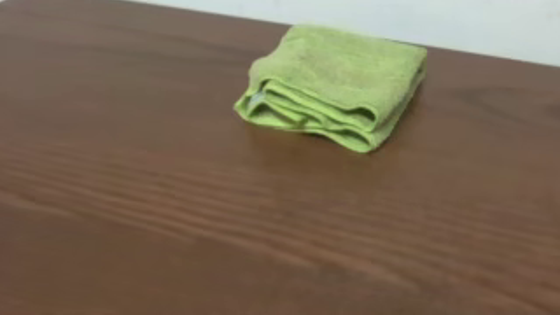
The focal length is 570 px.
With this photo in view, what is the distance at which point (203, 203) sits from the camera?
15.27 inches

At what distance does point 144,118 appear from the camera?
0.48 m

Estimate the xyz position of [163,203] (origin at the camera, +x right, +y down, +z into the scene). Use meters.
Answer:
(-0.074, 0.031, 0.389)

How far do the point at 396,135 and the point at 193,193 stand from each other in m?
0.17

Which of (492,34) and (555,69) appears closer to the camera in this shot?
(555,69)

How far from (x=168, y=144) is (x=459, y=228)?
226 millimetres

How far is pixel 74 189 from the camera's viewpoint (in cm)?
40.5

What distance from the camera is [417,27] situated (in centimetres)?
62.6

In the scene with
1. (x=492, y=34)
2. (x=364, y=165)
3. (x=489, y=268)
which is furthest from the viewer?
(x=492, y=34)

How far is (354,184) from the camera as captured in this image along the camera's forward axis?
40.1cm

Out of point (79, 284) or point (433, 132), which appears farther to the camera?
point (433, 132)

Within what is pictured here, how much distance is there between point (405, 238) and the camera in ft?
1.15

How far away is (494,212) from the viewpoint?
0.37 metres

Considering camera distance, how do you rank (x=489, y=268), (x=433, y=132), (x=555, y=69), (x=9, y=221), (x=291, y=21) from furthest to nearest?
(x=291, y=21), (x=555, y=69), (x=433, y=132), (x=9, y=221), (x=489, y=268)

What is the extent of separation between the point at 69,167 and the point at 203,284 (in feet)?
0.51

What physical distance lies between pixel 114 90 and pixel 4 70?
10.7 centimetres

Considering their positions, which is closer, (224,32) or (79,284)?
(79,284)

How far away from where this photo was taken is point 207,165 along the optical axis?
42.4 centimetres

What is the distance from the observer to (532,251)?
0.34 meters

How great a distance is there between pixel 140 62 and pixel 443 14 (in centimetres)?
31.7

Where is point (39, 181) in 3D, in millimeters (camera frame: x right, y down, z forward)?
(-159, 17, 414)

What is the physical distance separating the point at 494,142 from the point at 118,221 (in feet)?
0.93

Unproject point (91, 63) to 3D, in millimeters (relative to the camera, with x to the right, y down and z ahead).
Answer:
(-171, -86, 567)
